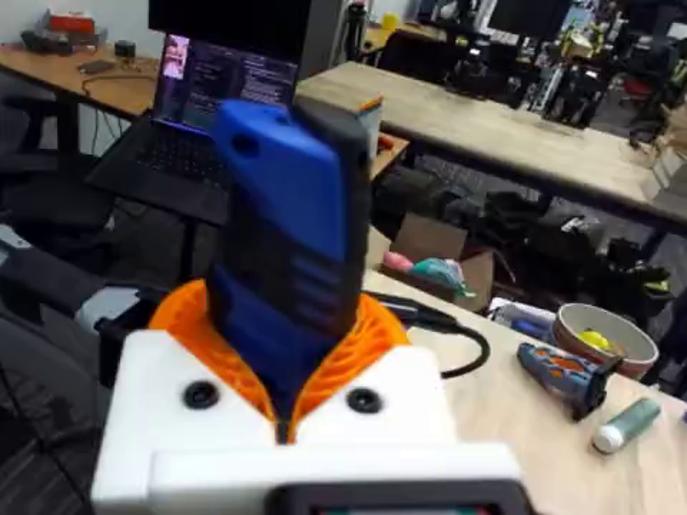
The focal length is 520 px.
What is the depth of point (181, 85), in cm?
112.8
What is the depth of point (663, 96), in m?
5.49
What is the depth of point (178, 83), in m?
1.13
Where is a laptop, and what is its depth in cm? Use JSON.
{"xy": [159, 169], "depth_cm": 107.0}
